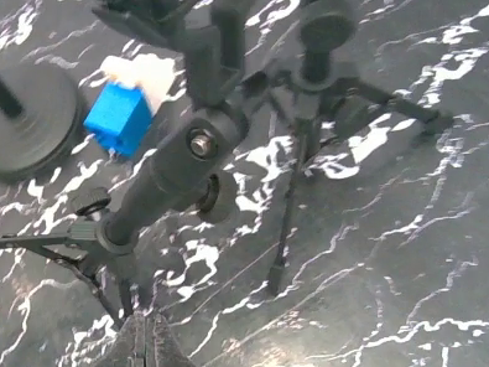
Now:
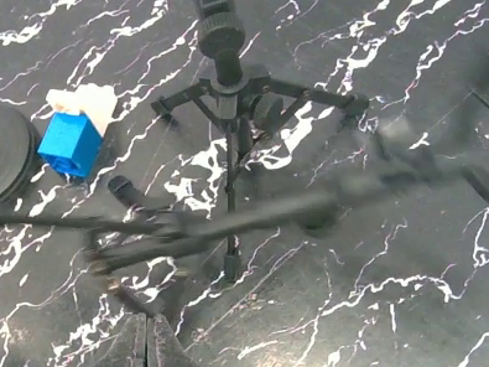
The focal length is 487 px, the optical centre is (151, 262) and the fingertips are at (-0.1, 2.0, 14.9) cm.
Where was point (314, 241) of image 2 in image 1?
[370, 265]
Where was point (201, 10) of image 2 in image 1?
out of view
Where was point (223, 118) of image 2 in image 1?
[299, 117]
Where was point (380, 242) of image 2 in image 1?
[443, 277]
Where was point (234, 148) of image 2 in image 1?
[303, 150]
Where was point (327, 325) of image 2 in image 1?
[370, 358]
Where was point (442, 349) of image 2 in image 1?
out of view
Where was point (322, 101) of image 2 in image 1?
[403, 111]
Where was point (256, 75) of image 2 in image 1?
[347, 74]
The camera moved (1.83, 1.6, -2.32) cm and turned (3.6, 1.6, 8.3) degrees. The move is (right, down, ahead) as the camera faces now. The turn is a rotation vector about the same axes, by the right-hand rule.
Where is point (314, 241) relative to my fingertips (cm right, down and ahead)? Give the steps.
Match in image 1: (370, 265)
Lens distortion: small
Corrected for the turn = (370, 265) rotated by (-3.6, -1.6, -8.3) degrees = (354, 265)
Shift in x = 354 − 314 = 40 px
Pixels from centre = 354 − 151 = 203 px
Depth = (focal length × move right − pixels from centre × move ahead) ÷ shift = (487 × 1.83 − 203 × (-2.32)) ÷ 40 = (891.21 − (-470.96)) ÷ 40 = 1362.17 ÷ 40 = 34.1 cm
Right of the camera = (x − centre x) × depth ÷ focal length = (314 − 151) × 34.1 ÷ 487 = 11.4 cm
Down from the camera = (y − centre y) × depth ÷ focal length = (241 − 262) × 34.1 ÷ 487 = -1.5 cm
From the fingertips = (right, down, depth) − fingertips = (11.4, -1.5, 34.1) − (-0.1, 2.0, 14.9) = (11.5, -3.5, 19.2) cm
Between the fingers? no
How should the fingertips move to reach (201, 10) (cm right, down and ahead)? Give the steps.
Match in image 1: out of view, so can't triangulate
Depth ≈ 22.4 cm
Right of the camera = (x − centre x) × depth ÷ focal length = (201 − 151) × 22.4 ÷ 487 = 2.3 cm
Down from the camera = (y − centre y) × depth ÷ focal length = (10 − 262) × 22.4 ÷ 487 = -11.6 cm
From the fingertips = (right, down, depth) − fingertips = (2.3, -11.6, 22.4) − (-0.1, 2.0, 14.9) = (2.4, -13.6, 7.5) cm
Between the fingers? no
